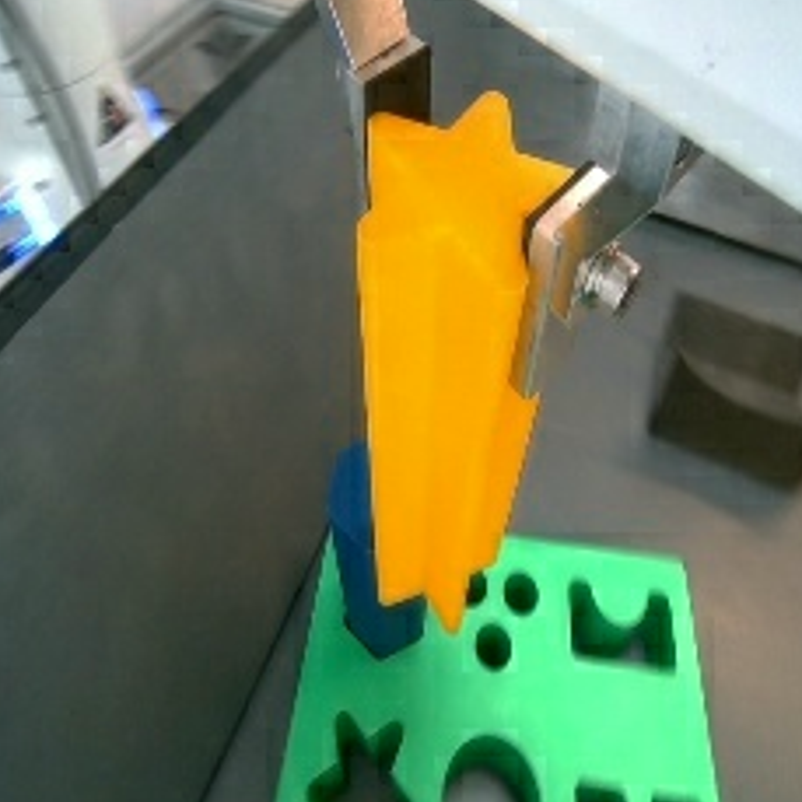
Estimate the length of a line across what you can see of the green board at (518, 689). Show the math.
Physical size ≈ 22.7 cm
Opposite edges: (302, 689), (698, 689)
Apparent size = 698 − 302 = 396 px
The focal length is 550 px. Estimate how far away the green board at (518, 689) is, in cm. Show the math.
Depth = focal length × physical size / apparent size = 550 × 22.7 / 396 = 31.5 cm
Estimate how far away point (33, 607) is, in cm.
27.8
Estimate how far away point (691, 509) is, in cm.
42.8
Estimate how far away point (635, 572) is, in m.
0.348
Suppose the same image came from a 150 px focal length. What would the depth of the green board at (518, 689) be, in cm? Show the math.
Depth = focal length × physical size / apparent size = 150 × 22.7 / 396 = 8.6 cm
